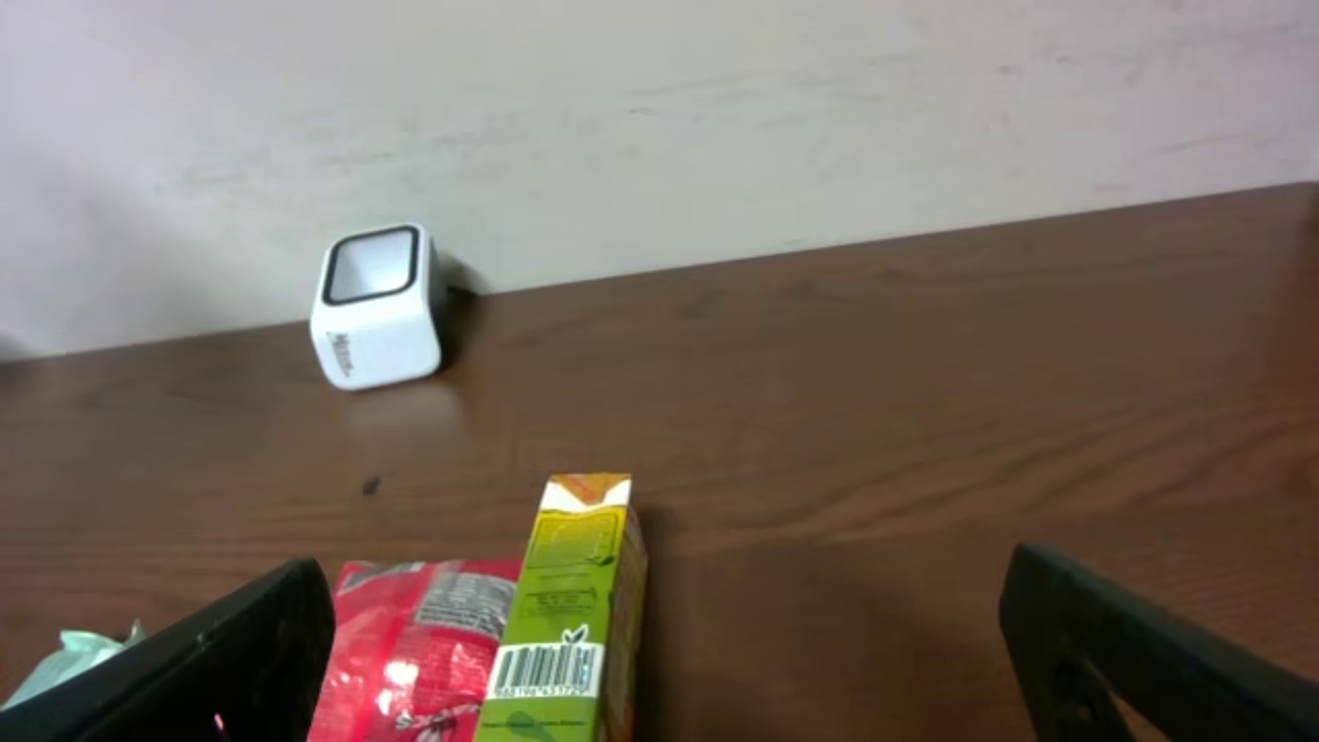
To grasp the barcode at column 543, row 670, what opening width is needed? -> 1.6 centimeters
